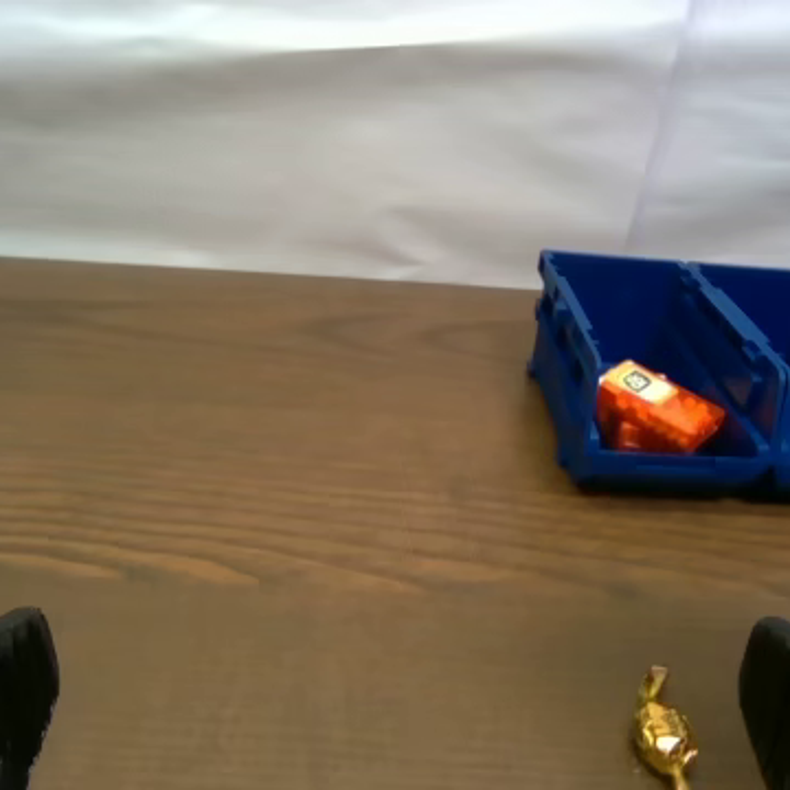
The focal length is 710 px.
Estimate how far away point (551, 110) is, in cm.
52.2
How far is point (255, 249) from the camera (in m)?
0.584
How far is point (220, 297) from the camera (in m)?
0.561
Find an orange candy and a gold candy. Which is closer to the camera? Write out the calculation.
Orange candy: pixel (655, 418), depth: about 38.2 cm
Gold candy: pixel (666, 745), depth: about 25.7 cm
Depths: 25.7 < 38.2
Closer to the camera: gold candy
